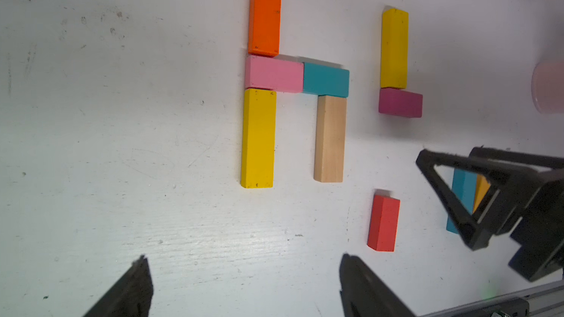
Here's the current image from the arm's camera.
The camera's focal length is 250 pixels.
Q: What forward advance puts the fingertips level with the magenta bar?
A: 8.8 inches in the pointing direction.
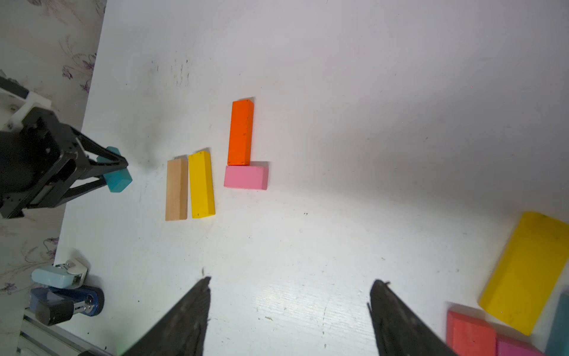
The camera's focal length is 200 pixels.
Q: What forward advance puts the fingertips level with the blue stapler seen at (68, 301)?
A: 5.1 inches in the pointing direction.
